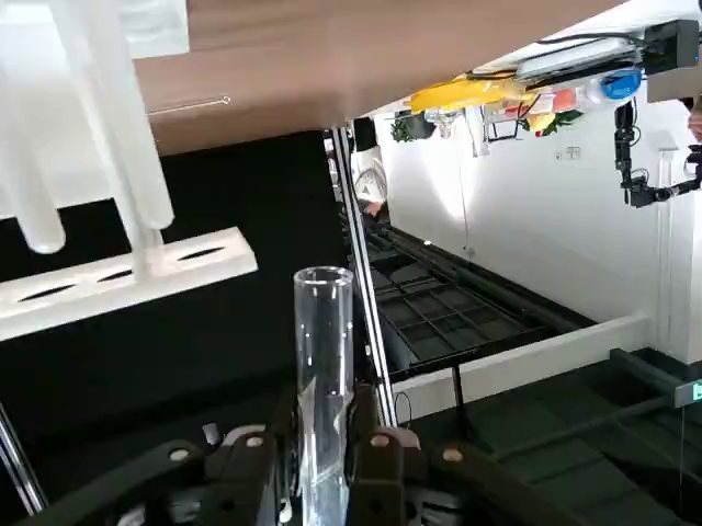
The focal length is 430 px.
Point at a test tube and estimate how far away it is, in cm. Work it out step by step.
Pixel: (323, 287)
Edges: (298, 396), (351, 396)
Apparent size = 351 - 298 = 53 px
Physical size ≈ 1.7 cm
Distance from the camera = focal length · physical size / apparent size = 430 · 1.7 / 53 = 13.8 cm
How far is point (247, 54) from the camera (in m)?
0.246
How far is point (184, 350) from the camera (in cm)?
132.7
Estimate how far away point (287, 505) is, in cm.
15.0
